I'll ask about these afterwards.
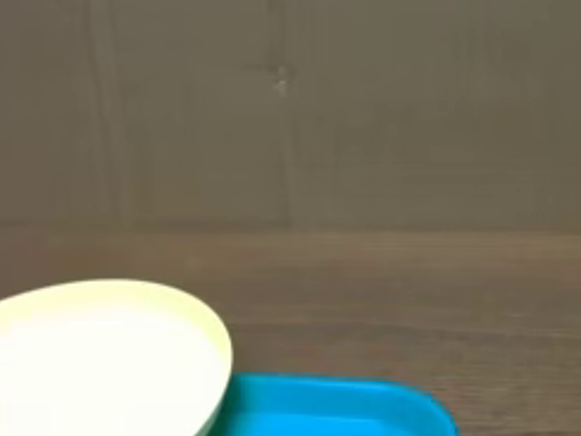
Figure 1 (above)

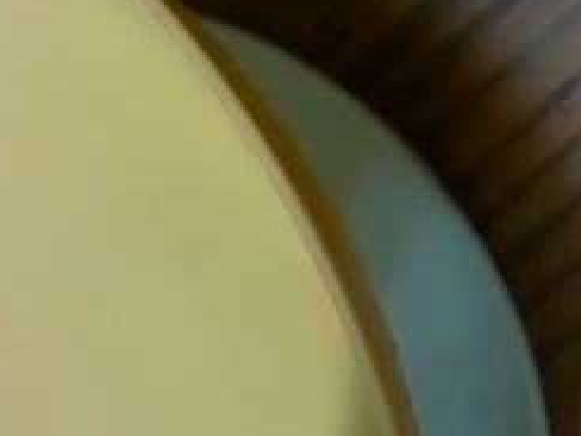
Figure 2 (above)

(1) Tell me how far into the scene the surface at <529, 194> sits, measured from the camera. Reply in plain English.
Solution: Depth: 0.152 m.
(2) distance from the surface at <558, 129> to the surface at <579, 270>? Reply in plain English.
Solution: Roughly 0.029 m.
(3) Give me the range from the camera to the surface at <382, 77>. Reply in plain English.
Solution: 0.160 m, roughly.
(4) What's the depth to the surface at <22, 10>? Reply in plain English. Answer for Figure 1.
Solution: 0.653 m or so.
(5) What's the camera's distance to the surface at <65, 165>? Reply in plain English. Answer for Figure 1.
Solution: The depth is 0.697 m.
